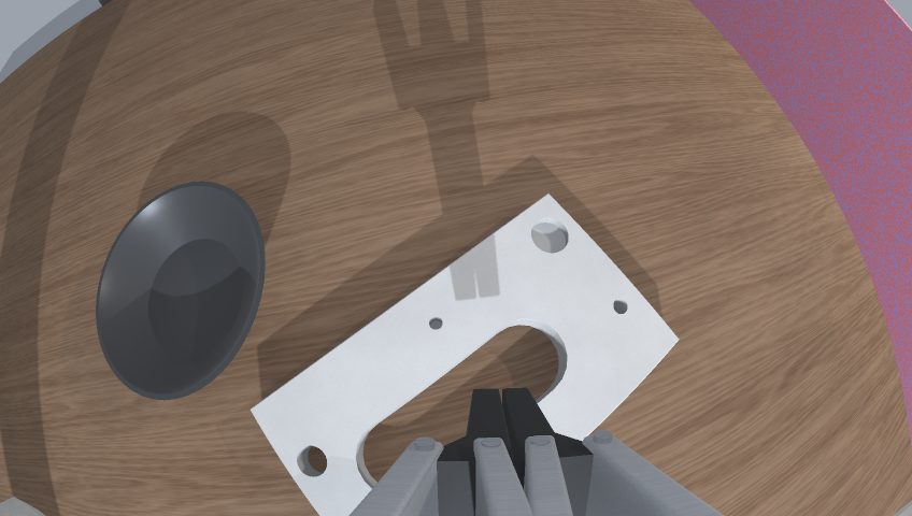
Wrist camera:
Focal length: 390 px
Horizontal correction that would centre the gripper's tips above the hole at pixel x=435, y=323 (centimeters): 4.5 cm
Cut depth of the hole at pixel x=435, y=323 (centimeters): 0.8 cm
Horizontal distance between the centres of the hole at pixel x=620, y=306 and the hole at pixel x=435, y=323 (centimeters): 8.6 cm
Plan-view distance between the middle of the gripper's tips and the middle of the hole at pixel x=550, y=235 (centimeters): 8.6 cm
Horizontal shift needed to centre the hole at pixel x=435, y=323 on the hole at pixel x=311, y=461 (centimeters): 8.2 cm
